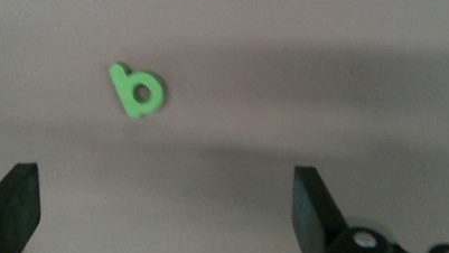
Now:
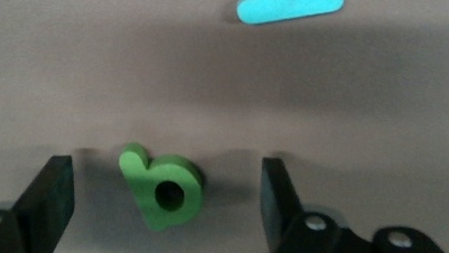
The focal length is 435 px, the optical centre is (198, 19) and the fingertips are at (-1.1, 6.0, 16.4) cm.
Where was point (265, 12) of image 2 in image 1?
out of view
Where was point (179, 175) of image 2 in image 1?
[148, 80]
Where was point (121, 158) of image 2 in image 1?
[110, 68]
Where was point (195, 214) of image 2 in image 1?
[158, 104]
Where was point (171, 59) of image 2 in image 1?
[141, 5]
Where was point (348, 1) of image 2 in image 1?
out of view
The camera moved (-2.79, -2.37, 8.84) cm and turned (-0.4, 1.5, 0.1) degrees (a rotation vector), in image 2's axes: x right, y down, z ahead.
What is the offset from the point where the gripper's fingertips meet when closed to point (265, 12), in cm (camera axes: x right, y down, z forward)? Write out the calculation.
Same point in image 1: out of view, so can't triangulate
Depth by eye ≈ 14.5 cm
Right of the camera = (x - centre x) * depth / focal length = (265 - 198) * 14.5 / 435 = 2.2 cm
Down from the camera = (y - centre y) * depth / focal length = (12 - 19) * 14.5 / 435 = -0.2 cm
From the fingertips = (right, down, depth) - fingertips = (2.2, -0.2, 14.5) - (-1.1, 6.0, 16.4) = (3.3, -6.2, -1.9) cm
Between the fingers? no
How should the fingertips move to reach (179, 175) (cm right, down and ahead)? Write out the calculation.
Same point in image 1: (148, 80)
Lens distortion: small
Corrected for the turn = (148, 80) rotated by (0.4, -1.5, -0.1) degrees = (137, 77)
Parallax in y = 77 - 175 = -98 px
Pixels from centre = 77 - 19 = 58 px
Depth = (focal length * move down - pixels from centre * move ahead) / parallax = (435 * (-2.37) - 58 * 8.84) / (-98) = (-1030.95 - 512.72) / (-98) = -1543.67 / (-98) = 15.8 cm
Right of the camera = (x - centre x) * depth / focal length = (179 - 198) * 15.8 / 435 = -0.7 cm
Down from the camera = (y - centre y) * depth / focal length = (175 - 19) * 15.8 / 435 = 5.7 cm
From the fingertips = (right, down, depth) - fingertips = (-0.7, 5.7, 15.8) - (-1.1, 6.0, 16.4) = (0.4, -0.3, -0.6) cm
Between the fingers? yes
